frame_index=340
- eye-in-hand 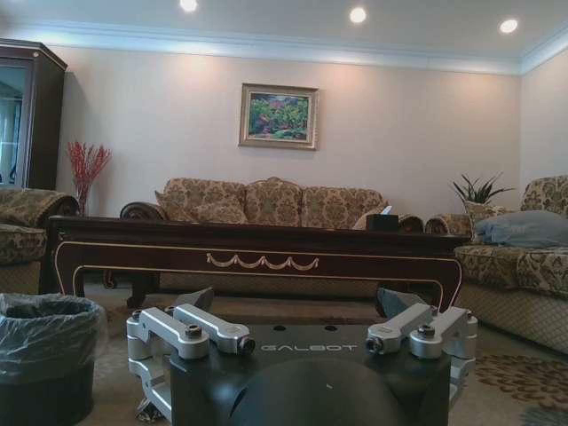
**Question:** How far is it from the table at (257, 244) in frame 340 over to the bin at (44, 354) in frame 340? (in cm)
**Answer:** About 80 centimetres, straight-line.

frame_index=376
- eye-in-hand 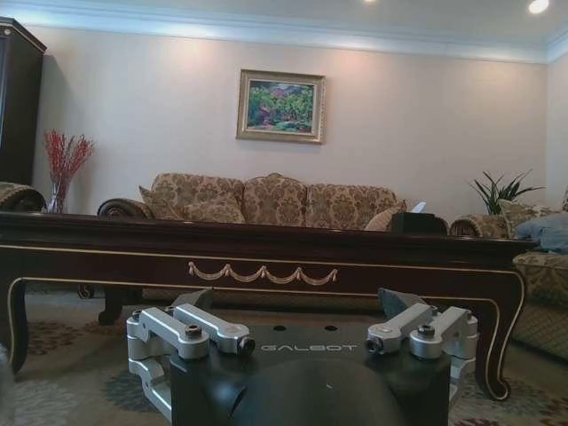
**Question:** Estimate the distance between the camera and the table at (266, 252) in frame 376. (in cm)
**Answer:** Looks like 106 centimetres.

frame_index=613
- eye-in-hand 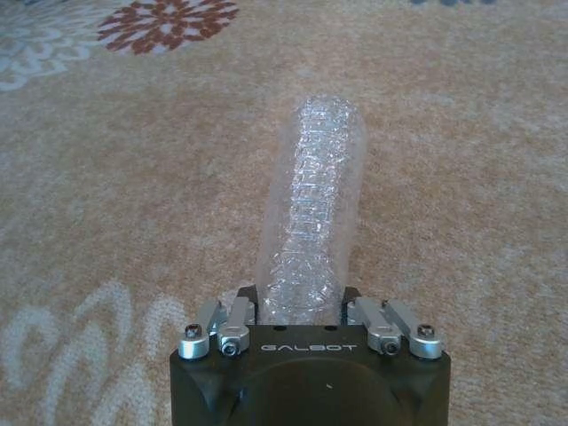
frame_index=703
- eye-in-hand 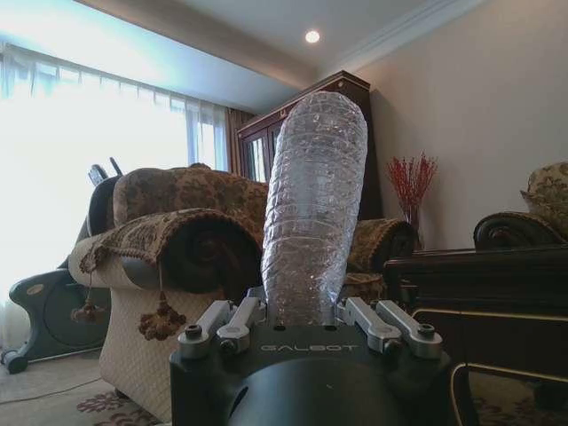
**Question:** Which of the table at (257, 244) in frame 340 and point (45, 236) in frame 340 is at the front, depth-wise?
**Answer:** That would be the table at (257, 244) in frame 340.

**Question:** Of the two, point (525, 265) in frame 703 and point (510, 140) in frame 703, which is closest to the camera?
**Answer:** Pretty sure it's point (525, 265) in frame 703.

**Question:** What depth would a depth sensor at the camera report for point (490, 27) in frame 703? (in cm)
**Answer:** Point (490, 27) in frame 703 sits about 251 centimetres away.

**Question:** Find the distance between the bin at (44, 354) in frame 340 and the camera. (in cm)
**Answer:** 77 centimetres from the camera.

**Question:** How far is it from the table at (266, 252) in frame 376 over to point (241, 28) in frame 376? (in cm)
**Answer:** 292 centimetres

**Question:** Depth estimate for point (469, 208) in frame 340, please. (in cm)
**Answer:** It's 229 centimetres away.

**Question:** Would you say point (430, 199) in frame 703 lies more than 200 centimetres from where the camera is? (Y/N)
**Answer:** Y

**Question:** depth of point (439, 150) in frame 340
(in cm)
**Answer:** It's about 363 centimetres away.

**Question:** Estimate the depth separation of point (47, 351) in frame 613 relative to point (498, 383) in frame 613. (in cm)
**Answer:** Point (47, 351) in frame 613 is 3 centimetres farther back.

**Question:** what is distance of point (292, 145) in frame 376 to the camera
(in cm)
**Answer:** 322 centimetres from the camera.

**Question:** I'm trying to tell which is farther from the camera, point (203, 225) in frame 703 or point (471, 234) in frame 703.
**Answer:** Point (471, 234) in frame 703 is deeper.

